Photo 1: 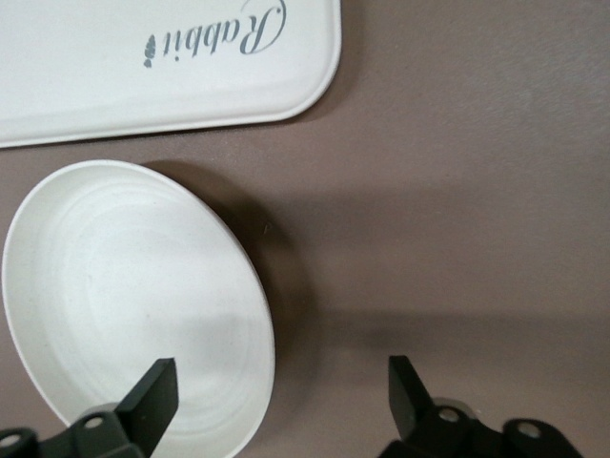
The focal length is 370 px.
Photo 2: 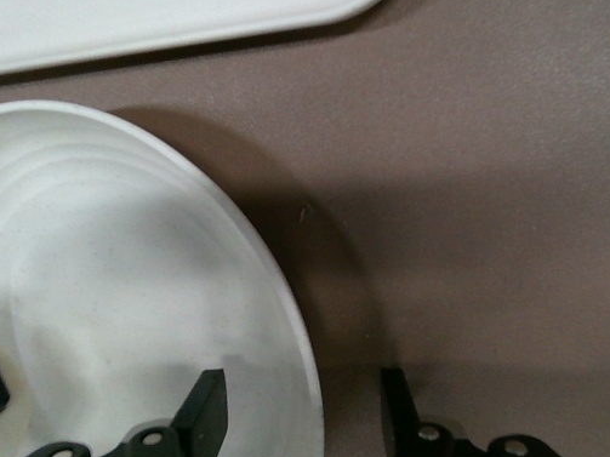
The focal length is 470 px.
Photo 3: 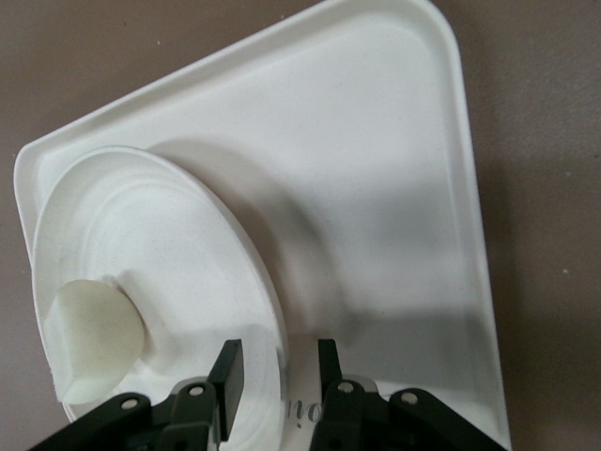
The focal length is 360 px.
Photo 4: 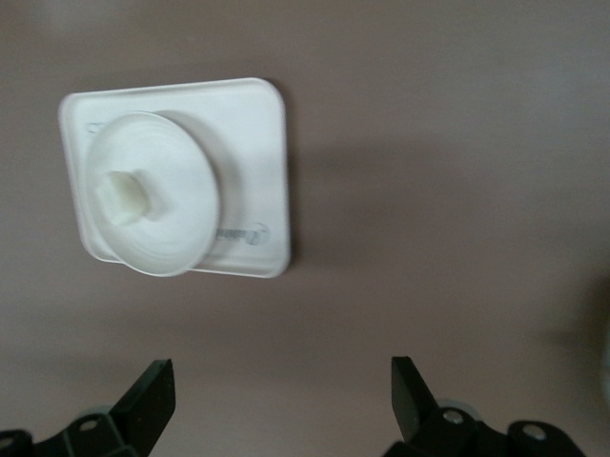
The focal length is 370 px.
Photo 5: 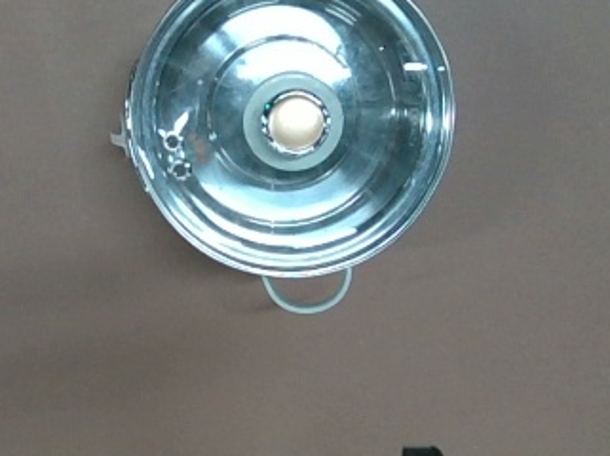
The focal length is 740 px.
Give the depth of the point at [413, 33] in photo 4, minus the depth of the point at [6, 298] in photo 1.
84 millimetres.
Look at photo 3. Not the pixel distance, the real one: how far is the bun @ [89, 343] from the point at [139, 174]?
93 millimetres.
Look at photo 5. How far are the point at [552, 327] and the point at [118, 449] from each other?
434 millimetres.
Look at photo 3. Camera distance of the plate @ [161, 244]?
198 millimetres.
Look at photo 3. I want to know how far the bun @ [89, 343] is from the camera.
190 millimetres.
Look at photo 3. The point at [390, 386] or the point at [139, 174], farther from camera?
The point at [139, 174].
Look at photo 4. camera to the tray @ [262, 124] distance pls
396 millimetres.
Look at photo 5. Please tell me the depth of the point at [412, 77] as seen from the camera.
567 millimetres.
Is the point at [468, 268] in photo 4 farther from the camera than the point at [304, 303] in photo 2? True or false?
True.
